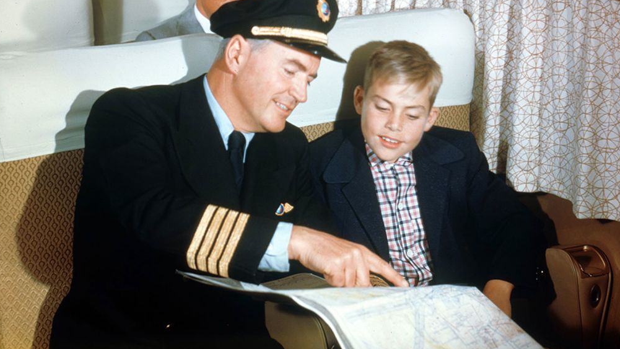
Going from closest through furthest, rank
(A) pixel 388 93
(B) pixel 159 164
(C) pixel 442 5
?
1. (B) pixel 159 164
2. (A) pixel 388 93
3. (C) pixel 442 5

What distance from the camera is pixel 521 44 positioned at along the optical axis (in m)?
1.33

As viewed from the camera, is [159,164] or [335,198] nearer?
[159,164]

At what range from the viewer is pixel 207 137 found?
963mm

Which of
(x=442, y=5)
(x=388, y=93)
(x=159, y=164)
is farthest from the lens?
(x=442, y=5)

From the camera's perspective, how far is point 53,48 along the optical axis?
1.40 metres

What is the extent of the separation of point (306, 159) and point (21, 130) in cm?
50

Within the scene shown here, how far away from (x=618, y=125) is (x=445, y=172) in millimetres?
372

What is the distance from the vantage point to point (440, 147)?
1.21 m

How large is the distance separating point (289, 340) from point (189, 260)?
0.24m

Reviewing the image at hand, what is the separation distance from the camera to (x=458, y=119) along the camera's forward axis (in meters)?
1.35

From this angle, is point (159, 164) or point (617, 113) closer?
point (159, 164)

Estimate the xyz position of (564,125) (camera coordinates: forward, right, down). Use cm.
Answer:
(133, 57, -11)

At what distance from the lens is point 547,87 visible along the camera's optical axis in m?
1.32

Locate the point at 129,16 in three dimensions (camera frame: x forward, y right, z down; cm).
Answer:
(180, -55, -48)

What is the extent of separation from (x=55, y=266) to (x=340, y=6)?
983mm

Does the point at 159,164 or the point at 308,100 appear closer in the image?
the point at 159,164

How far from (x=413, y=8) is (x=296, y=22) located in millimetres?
665

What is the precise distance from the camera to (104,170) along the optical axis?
2.86 feet

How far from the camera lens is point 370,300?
0.76 meters

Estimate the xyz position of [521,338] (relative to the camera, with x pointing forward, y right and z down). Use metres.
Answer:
(0.83, 0.30, 0.23)

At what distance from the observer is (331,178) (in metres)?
1.17

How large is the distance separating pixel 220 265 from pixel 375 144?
1.50 feet
